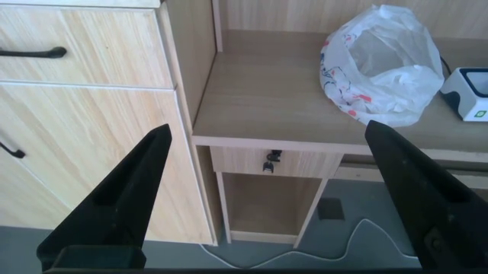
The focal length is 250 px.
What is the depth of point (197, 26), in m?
0.48
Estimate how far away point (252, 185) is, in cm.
104.3
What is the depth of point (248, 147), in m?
0.50
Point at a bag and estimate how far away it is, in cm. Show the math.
Location: (381, 65)
Edge pixels: (343, 24), (422, 114)
Size in pixels = √((422 − 343)² + (114 − 24)²) = 120 px
Real size ≈ 27.4 cm
Depth = focal length × real size ÷ size in pixels = 250 × 27.4 ÷ 120 = 57.1 cm
